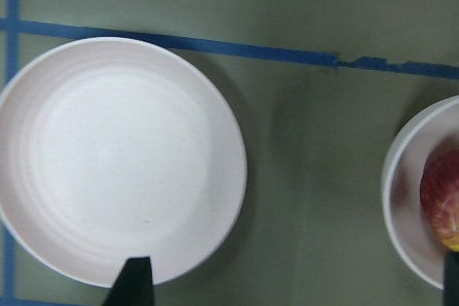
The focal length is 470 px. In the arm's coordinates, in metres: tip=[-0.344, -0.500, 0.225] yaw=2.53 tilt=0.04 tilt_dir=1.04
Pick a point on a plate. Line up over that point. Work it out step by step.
Plate: pixel (114, 151)
Spot straight below the gripper: (271, 125)
Offset right in the image ≈ -0.128 m
Offset up in the image ≈ -0.019 m
Image right, in the arm's axes = (cos(yaw), sin(yaw)) = (cos(2.53), sin(2.53)) = (-0.819, 0.574)
Image up, in the arm's axes = (-sin(yaw), cos(yaw)) = (-0.574, -0.819)
Move = offset right · image right + offset up · image up = -0.128 · (-0.819, 0.574) + (-0.019) · (-0.574, -0.819) = (0.116, -0.058) m
Target = tip + move = (-0.344, -0.500) + (0.116, -0.058) = (-0.228, -0.558) m
Length of the move = √(0.116² + (-0.058)²) = 0.130 m
Lined up already (within 0.02 m)? 0.130 ≥ 0.02, so no
